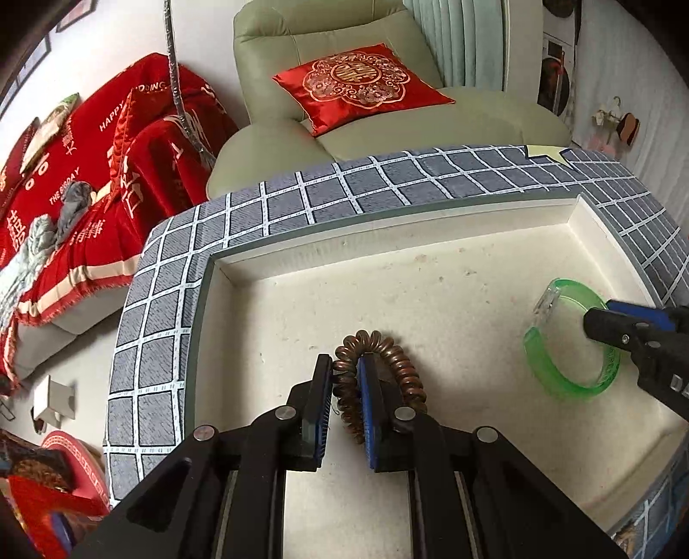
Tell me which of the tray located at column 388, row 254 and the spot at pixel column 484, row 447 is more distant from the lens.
The tray located at column 388, row 254, I'd say.
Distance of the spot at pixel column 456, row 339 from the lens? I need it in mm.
I'd say 131 mm.
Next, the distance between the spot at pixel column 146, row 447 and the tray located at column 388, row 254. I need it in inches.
8.3 in or so.
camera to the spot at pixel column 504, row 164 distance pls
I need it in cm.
23.2 cm or so.
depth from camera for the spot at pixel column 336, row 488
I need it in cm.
That's 9.8 cm.
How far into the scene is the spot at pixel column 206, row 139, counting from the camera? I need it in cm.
73.4 cm.
